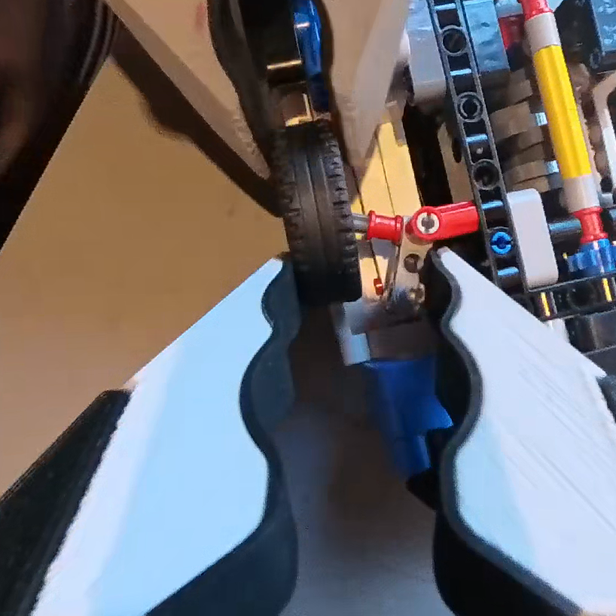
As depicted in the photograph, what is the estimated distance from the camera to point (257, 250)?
186 millimetres

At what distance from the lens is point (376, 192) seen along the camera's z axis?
0.149 meters

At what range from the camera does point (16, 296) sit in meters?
0.182

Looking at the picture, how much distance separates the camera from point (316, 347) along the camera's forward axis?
17.8cm

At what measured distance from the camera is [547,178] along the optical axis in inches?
5.83

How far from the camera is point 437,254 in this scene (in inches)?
5.05

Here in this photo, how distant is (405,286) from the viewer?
14.2 cm

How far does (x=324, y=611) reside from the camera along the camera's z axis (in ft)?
0.523
